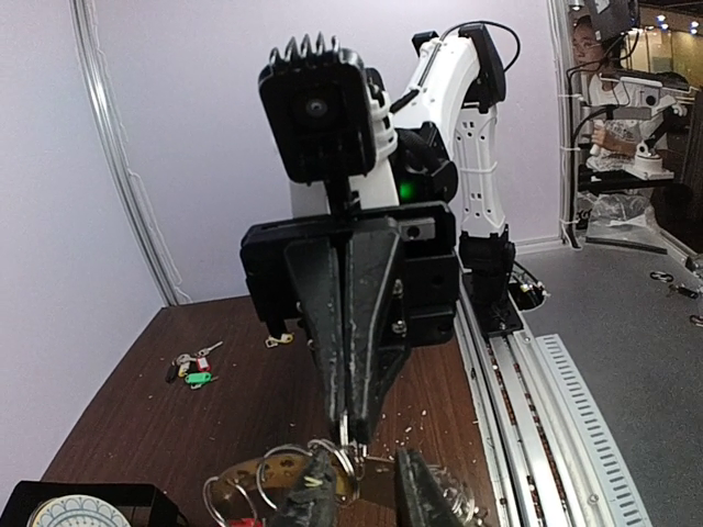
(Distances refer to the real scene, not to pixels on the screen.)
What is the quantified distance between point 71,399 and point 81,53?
767 millimetres

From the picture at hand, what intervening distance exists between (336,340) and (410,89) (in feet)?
0.989

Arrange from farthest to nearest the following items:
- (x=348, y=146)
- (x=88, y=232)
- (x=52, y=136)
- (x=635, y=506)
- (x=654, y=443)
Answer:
(x=88, y=232), (x=52, y=136), (x=654, y=443), (x=635, y=506), (x=348, y=146)

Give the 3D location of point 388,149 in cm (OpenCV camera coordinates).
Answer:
(1.1, -5.4, 15.4)

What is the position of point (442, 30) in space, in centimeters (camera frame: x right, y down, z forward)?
(15.4, -46.9, 59.4)

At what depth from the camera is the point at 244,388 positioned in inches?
21.92

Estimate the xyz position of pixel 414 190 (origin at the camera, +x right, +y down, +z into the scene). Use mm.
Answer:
(38, -60, 260)

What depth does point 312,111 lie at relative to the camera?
0.376 feet

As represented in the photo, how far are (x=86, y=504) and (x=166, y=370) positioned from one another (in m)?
0.356

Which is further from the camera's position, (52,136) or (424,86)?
(52,136)

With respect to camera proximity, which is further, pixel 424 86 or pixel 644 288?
pixel 644 288

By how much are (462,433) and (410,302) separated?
12.40 inches

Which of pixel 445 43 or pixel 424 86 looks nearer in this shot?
pixel 424 86

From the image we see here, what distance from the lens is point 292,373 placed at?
0.570m

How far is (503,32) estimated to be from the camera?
0.582 meters

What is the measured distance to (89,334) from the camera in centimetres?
61.2

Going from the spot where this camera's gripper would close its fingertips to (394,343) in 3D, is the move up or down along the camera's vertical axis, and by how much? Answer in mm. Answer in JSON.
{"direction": "up", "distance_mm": 22}

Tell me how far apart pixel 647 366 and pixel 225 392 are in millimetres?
649

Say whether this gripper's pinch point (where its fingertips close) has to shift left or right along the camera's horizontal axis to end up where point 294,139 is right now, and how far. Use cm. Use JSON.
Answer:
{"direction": "left", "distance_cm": 2.5}

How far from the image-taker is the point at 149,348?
2.318ft

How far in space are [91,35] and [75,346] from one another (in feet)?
2.321

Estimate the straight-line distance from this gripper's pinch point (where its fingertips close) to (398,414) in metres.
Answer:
0.389

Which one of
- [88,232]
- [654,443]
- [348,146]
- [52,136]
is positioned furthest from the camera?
[88,232]

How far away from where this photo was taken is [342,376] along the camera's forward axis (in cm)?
11.1

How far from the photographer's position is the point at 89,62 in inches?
23.89

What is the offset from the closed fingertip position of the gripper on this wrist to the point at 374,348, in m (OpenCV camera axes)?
(0.003, -0.028, 0.024)

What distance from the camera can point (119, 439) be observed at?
1.561ft
